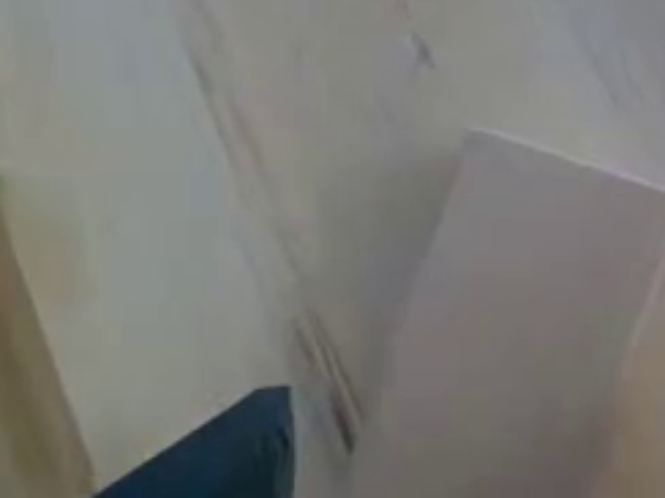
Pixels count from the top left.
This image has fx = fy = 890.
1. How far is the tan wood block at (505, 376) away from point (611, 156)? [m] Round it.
0.04 metres
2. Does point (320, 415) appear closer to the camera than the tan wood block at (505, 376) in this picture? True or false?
false
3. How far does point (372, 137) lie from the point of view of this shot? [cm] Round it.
13 centimetres
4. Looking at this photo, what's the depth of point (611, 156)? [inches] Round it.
5 inches
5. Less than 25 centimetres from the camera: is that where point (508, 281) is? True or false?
true
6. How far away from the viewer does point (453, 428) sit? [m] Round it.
0.11 metres
